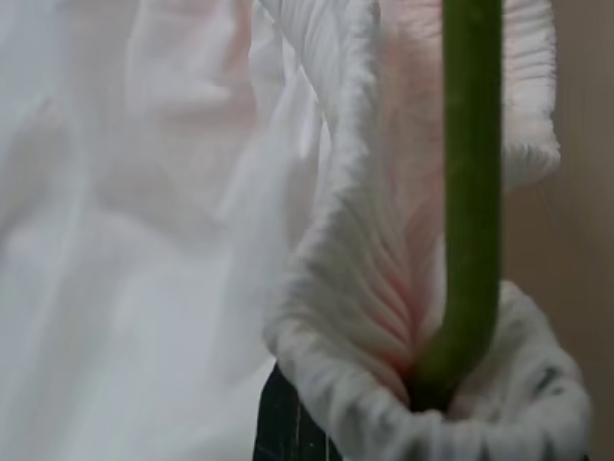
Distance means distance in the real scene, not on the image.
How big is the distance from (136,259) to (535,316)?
7.14 inches

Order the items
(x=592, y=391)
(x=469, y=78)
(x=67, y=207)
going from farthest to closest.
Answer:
(x=67, y=207) → (x=592, y=391) → (x=469, y=78)

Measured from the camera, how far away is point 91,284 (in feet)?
0.813

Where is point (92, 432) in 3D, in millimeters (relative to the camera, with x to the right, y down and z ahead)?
(-81, 76, 223)

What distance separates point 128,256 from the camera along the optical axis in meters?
0.245

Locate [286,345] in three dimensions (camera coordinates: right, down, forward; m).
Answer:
(-0.003, 0.018, 0.089)

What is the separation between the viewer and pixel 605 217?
21.6cm

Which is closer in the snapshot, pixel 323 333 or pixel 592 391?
pixel 323 333

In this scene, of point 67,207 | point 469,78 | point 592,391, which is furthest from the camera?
point 67,207

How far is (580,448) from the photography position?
3.02 inches

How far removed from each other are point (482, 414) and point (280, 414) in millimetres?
31

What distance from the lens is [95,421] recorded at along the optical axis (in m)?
0.225

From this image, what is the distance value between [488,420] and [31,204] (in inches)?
9.70

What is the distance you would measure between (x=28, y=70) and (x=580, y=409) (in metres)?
0.303

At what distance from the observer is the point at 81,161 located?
0.268 meters

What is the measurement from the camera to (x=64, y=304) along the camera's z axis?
0.249 meters

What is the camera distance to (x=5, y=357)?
0.252 metres

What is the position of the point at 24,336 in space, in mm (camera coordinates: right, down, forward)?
(-119, 45, 252)

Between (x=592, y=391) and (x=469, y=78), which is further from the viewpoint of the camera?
(x=592, y=391)

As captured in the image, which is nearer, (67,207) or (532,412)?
(532,412)

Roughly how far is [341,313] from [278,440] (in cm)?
2.3

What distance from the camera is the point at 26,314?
0.838ft
